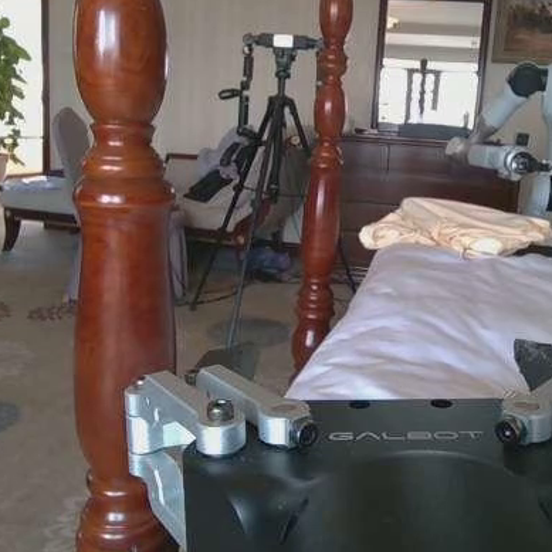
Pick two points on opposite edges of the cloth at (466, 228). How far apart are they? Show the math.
Physical size: about 46.8 cm
Edges: (377, 221), (550, 236)
Size in pixels = sqrt((550 - 377)^2 + (236 - 221)^2) = 174 px
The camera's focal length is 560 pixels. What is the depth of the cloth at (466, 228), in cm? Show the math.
Distance from the camera = focal length * physical size / size in pixels = 560 * 46.8 / 174 = 150.6 cm
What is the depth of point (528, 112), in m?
3.593
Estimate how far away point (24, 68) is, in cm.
496.8
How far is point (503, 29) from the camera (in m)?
3.521
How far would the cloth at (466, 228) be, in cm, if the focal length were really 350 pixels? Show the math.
Distance from the camera = focal length * physical size / size in pixels = 350 * 46.8 / 174 = 94.1 cm
